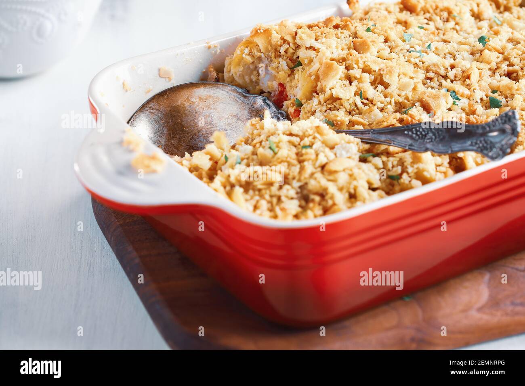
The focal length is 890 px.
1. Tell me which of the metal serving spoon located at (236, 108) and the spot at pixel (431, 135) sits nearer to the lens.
spot at pixel (431, 135)
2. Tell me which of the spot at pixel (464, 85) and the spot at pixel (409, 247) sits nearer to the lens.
spot at pixel (409, 247)
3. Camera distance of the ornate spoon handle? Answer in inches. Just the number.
17.5
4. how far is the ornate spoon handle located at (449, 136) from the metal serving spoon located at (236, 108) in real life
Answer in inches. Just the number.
5.8
